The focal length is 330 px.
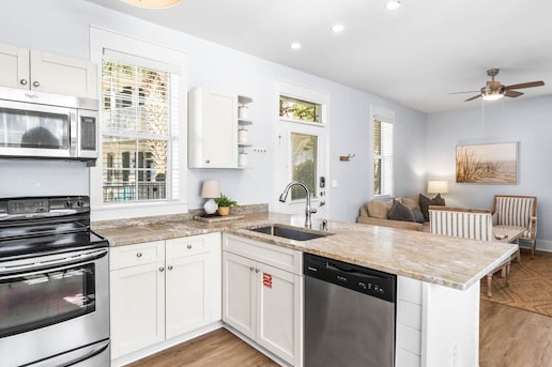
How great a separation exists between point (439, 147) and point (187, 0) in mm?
6134

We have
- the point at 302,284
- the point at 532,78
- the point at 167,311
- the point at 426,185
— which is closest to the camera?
the point at 302,284

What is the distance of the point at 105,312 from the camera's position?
7.06ft

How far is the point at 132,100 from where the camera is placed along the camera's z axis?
9.71ft

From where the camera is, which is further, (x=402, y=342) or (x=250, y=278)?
(x=250, y=278)

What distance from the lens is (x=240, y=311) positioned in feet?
8.61

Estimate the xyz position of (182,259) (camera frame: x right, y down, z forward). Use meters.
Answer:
(-0.72, 0.59, 2.55)

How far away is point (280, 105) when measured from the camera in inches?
167

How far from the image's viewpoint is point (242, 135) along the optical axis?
11.5ft

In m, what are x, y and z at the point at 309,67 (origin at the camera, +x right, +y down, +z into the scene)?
(0.44, -1.52, 4.30)

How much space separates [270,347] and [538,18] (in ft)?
11.8

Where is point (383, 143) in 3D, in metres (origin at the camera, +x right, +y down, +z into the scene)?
(1.99, -0.73, 6.05)

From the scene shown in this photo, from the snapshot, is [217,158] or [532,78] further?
[532,78]

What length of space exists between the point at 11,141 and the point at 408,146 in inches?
248

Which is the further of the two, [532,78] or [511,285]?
[532,78]

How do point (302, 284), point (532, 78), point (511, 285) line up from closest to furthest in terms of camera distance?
point (302, 284)
point (511, 285)
point (532, 78)

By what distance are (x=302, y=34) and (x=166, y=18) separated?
129 cm

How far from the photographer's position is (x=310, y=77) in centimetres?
458

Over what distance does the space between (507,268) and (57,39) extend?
5.12 m

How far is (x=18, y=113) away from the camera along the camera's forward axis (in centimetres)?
210

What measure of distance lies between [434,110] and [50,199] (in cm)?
696

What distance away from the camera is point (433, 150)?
23.4ft

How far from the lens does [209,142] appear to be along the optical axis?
10.4ft
